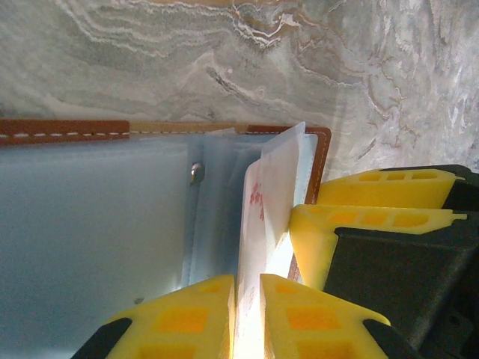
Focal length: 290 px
[request] In the gripper frame, how far must I translate up or down so I'm aligned with the wallet (mm)? Use signs: + is up.
[reply] 31
[request] Is the wallet further left than the gripper is?
[reply] yes
